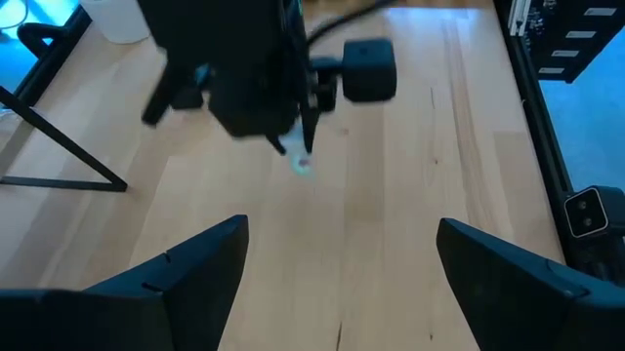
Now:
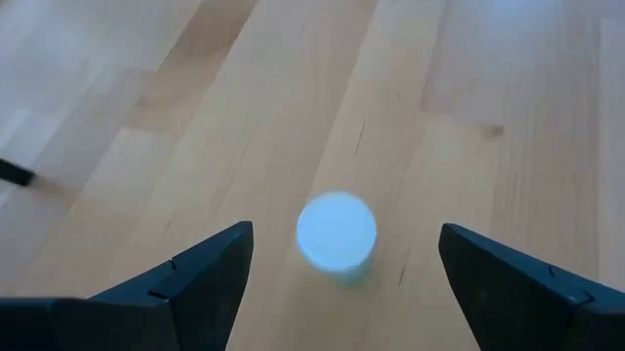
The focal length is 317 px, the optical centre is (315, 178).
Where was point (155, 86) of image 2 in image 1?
[182, 133]
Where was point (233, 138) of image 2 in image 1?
[230, 152]
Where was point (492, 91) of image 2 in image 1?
[343, 115]
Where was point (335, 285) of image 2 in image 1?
[288, 200]
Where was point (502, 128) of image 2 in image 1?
[348, 129]
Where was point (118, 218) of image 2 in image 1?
[181, 196]
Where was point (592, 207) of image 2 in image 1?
[382, 154]
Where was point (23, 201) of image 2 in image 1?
[125, 198]
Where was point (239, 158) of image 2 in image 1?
[235, 160]
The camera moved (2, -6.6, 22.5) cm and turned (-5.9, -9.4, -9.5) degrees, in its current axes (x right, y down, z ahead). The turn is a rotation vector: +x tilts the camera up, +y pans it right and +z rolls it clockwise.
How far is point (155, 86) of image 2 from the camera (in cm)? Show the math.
In image 1: (182, 133)
Lens distortion: small
Without the rotation = (182, 133) rotated by (5.9, 9.4, 9.5) degrees = (249, 86)
Shift in x = 249 - 155 = 94 px
Pixels from centre = 249 - 315 = -66 px
Depth = (focal length × move right - pixels from centre × move ahead) / shift = (317 × 2 - (-66) × 22.5) / 94 = (634 - (-1485)) / 94 = 2119 / 94 = 22.5 cm
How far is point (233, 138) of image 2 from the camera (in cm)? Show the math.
In image 1: (230, 152)
Lens distortion: small
Without the rotation = (230, 152) rotated by (5.9, 9.4, 9.5) degrees = (291, 111)
Shift in x = 291 - 233 = 58 px
Pixels from centre = 291 - 315 = -24 px
Depth = (focal length × move right - pixels from centre × move ahead) / shift = (317 × 2 - (-24) × 22.5) / 58 = (634 - (-540)) / 58 = 1174 / 58 = 20.2 cm
